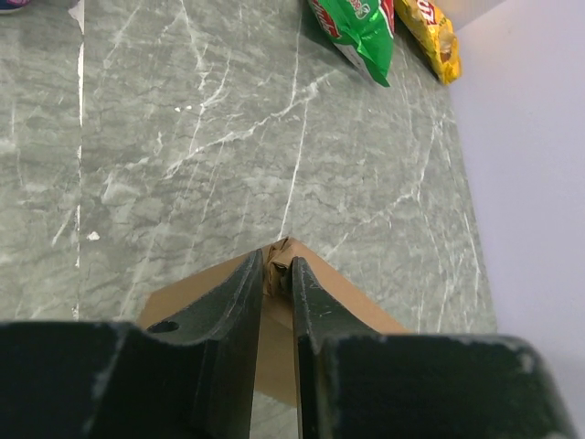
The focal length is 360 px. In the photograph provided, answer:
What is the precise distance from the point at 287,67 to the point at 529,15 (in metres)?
0.52

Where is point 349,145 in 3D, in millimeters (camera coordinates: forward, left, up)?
(393, -64, 83)

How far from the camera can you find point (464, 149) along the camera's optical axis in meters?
0.59

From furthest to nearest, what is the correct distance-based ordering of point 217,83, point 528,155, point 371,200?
point 528,155 → point 371,200 → point 217,83

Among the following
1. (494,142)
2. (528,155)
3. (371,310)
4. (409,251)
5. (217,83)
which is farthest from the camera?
(494,142)

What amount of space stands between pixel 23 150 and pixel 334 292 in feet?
0.63

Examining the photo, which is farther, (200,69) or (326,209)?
(326,209)

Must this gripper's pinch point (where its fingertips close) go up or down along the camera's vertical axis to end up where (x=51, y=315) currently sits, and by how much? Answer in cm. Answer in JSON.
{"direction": "down", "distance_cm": 3.4}

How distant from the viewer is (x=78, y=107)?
225 millimetres

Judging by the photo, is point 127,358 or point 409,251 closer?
point 127,358

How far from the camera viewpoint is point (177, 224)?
0.25 metres

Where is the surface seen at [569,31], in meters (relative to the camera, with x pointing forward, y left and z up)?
(0.562, -0.441, 0.301)

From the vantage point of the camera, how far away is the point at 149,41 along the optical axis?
0.870 ft

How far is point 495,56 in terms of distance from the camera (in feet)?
2.11

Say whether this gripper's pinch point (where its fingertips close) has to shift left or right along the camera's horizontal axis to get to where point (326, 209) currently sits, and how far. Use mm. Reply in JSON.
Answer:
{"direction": "right", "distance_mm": 41}

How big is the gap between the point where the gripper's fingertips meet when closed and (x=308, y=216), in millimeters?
187

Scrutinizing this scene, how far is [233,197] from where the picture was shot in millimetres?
286

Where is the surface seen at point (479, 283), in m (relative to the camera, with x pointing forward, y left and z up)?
(0.528, -0.280, -0.092)

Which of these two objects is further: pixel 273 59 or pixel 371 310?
pixel 273 59

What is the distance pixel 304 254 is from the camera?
0.16 meters

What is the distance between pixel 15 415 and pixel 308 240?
30.1cm

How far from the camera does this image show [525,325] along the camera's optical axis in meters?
0.58

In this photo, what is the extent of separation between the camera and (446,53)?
1.876 feet

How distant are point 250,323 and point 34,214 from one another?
0.549 feet

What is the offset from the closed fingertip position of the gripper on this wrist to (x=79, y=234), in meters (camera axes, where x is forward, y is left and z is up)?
(0.063, 0.121, 0.010)

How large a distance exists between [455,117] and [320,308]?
0.60 metres

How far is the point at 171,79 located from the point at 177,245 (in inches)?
5.03
